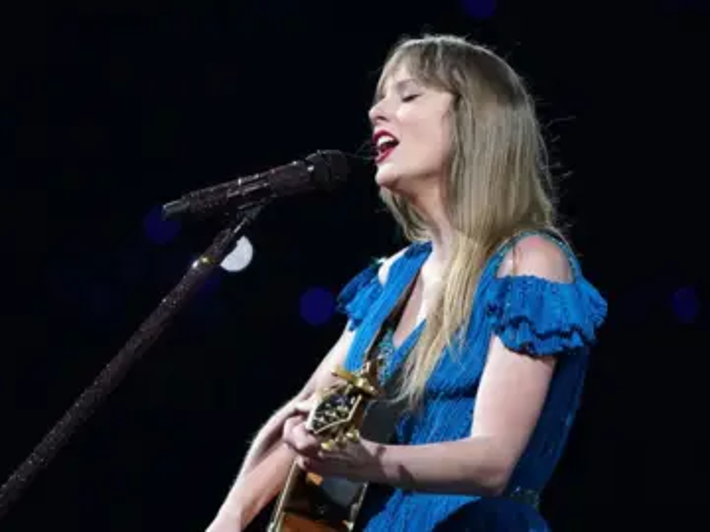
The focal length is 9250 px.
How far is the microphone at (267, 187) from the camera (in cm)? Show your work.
Edge pixels: (165, 218), (351, 158)
Physical size across the view ~ 26.1 cm
Apparent size = sqrt((351 - 165)**2 + (218 - 158)**2) = 195 px
Depth = focal length * physical size / apparent size = 9250 * 26.1 / 195 = 1238.1 cm
